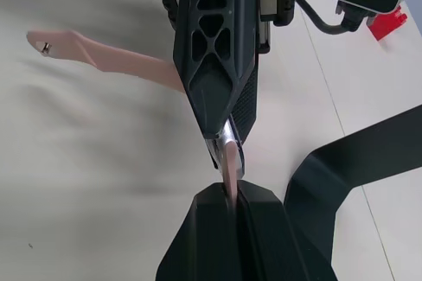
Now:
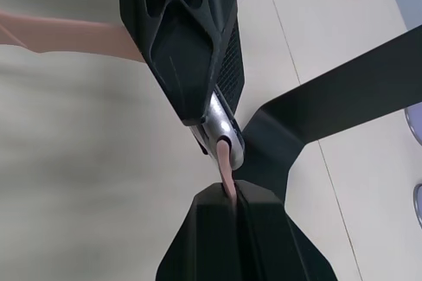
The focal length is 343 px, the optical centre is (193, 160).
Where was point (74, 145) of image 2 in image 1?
[155, 181]
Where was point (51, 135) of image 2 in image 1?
[137, 171]
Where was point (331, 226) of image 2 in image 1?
[377, 270]
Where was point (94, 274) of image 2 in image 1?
out of view
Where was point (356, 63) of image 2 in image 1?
[403, 117]
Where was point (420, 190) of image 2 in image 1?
out of view
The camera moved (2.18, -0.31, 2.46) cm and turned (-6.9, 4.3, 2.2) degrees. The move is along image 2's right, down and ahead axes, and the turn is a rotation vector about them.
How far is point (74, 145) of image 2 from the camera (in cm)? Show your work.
Match in image 1: (155, 181)
Lens distortion: small
Corrected for the turn = (155, 181) rotated by (6.9, -4.3, -2.2) degrees = (129, 142)
Shift in x = 129 - 74 = 55 px
Pixels from centre = 129 - 193 = -64 px
Depth = (focal length · move right - pixels from centre · move ahead) / shift = (343 · 2.18 - (-64) · 2.46) / 55 = (747.74 - (-157.44)) / 55 = 905.18 / 55 = 16.5 cm
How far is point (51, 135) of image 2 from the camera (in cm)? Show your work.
Match in image 1: (137, 171)
Lens distortion: small
Corrected for the turn = (137, 171) rotated by (6.9, -4.3, -2.2) degrees = (110, 132)
Shift in x = 110 - 51 = 59 px
Pixels from centre = 110 - 193 = -83 px
Depth = (focal length · move right - pixels from centre · move ahead) / shift = (343 · 2.18 - (-83) · 2.46) / 59 = (747.74 - (-204.18)) / 59 = 951.92 / 59 = 16.1 cm
